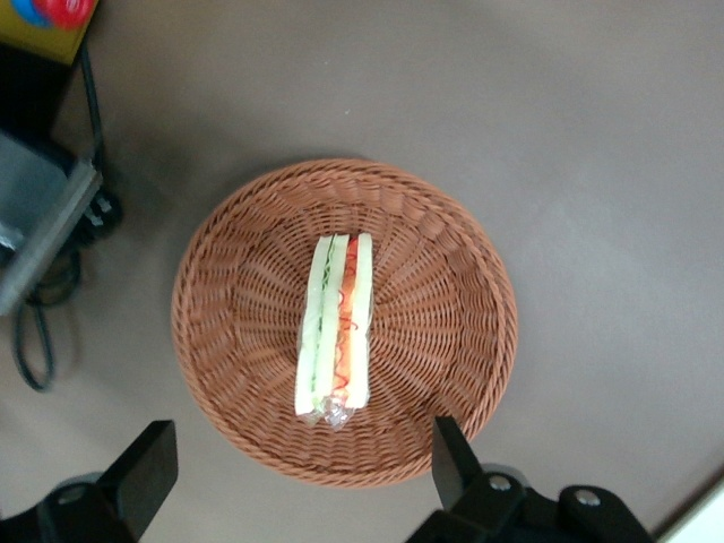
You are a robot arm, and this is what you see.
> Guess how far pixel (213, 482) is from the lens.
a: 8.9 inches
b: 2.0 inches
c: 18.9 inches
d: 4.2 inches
c
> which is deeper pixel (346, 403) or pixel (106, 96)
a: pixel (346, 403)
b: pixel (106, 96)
b
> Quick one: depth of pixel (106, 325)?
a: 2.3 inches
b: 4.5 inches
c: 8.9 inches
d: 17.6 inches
d
